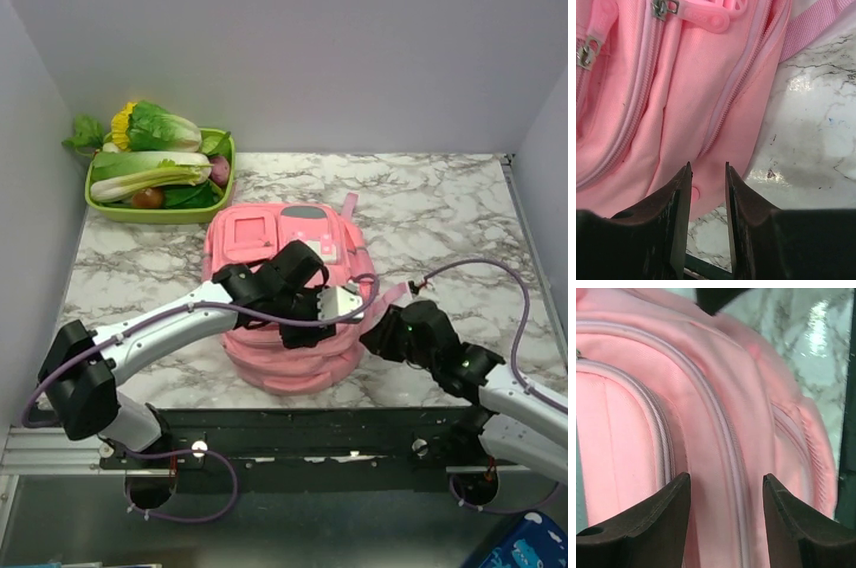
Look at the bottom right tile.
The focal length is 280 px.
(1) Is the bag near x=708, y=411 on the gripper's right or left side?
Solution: Left!
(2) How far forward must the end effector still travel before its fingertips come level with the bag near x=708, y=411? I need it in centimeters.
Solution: It's 3.3 centimeters.
